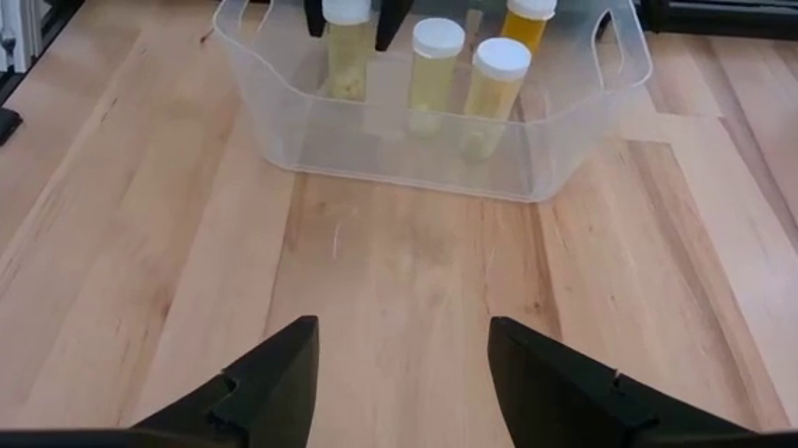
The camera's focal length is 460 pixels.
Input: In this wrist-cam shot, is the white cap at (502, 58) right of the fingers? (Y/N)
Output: Y.
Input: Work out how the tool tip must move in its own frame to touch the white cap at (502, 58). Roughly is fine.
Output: Right by 6 cm, up by 7 cm, forward by 14 cm.
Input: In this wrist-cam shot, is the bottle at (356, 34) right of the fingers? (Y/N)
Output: N.
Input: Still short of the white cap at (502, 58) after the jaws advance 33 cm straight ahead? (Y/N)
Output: N.
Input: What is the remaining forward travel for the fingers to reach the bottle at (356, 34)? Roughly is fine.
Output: 18 cm.
